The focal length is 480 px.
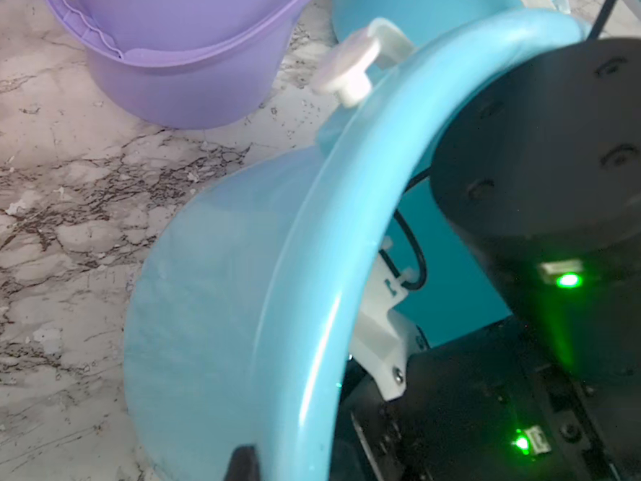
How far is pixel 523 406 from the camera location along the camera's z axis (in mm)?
153

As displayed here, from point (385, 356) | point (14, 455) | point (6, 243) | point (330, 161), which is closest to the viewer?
point (330, 161)

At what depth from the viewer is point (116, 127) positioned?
13.63 inches

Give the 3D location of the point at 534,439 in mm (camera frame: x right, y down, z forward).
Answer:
(61, 53, 152)

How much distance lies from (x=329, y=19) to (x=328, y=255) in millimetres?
445

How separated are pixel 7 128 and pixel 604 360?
1.189 feet

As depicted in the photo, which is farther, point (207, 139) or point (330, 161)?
point (207, 139)

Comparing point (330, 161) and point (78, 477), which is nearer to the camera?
point (330, 161)

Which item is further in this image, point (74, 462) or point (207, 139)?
point (207, 139)

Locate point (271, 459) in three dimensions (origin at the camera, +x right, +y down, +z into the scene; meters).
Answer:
(-0.008, 0.031, 0.078)

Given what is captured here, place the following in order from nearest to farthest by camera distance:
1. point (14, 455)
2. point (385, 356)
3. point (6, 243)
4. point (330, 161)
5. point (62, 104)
point (330, 161) → point (385, 356) → point (14, 455) → point (6, 243) → point (62, 104)

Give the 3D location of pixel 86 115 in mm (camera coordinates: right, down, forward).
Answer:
(-176, -88, 343)

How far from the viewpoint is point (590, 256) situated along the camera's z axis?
10.1 centimetres

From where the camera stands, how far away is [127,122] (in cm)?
35.1

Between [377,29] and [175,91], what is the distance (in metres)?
0.243

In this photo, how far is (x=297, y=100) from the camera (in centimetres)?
41.3

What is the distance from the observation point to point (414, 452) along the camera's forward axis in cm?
16.8

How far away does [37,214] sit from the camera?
0.993 feet

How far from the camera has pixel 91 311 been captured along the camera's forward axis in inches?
11.40

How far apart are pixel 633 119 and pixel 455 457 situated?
0.107m

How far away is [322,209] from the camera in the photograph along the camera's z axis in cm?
8.1

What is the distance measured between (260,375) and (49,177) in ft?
0.983
